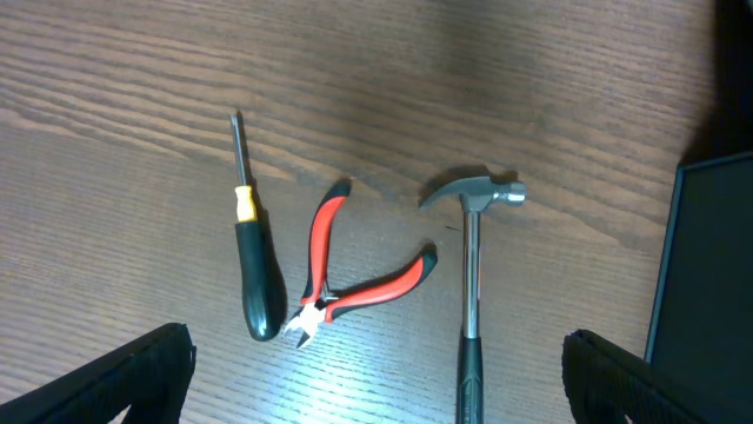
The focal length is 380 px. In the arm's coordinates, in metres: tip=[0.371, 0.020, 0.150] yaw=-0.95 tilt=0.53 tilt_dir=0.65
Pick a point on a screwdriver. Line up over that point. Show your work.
Screwdriver: pixel (262, 290)
Where the gripper would land: (380, 282)
Gap right in the picture ≈ -0.074 m
Gap up in the picture ≈ -0.005 m
Picture right, in the arm's axes = (cos(yaw), sin(yaw)) = (cos(-0.95), sin(-0.95)) = (0.582, -0.813)
Picture up, in the arm's axes = (-sin(yaw), cos(yaw)) = (0.813, 0.582)
Move = gap right · picture right + gap up · picture up = -0.074 · (0.582, -0.813) + (-0.005) · (0.813, 0.582) = (-0.047, 0.057) m
Goal = tip + move = (0.371, 0.020) + (-0.047, 0.057) = (0.324, 0.077) m
Length of the move = √((-0.047)² + 0.057²) = 0.074 m
Lined up before moving (within 0.02 m)? 0.074 ≥ 0.02, so no
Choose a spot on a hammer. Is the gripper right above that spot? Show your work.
Hammer: pixel (482, 193)
Where the gripper would land: (380, 282)
Gap right in the picture ≈ 0.065 m
Gap up in the picture ≈ 0.058 m
Picture right, in the arm's axes = (cos(yaw), sin(yaw)) = (cos(-0.95), sin(-0.95)) = (0.582, -0.813)
Picture up, in the arm's axes = (-sin(yaw), cos(yaw)) = (0.813, 0.582)
Move = gap right · picture right + gap up · picture up = 0.065 · (0.582, -0.813) + 0.058 · (0.813, 0.582) = (0.085, -0.019) m
Goal = tip + move = (0.371, 0.020) + (0.085, -0.019) = (0.456, 0.001) m
Length of the move = √(0.085² + (-0.019)²) = 0.087 m
Lined up (within 0.02 m)? 0.087 ≥ 0.02, so no
